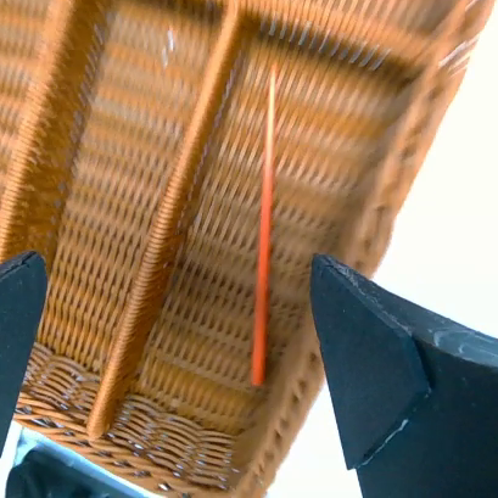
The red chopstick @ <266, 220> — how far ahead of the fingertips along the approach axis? 90 mm
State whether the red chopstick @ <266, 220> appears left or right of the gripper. right
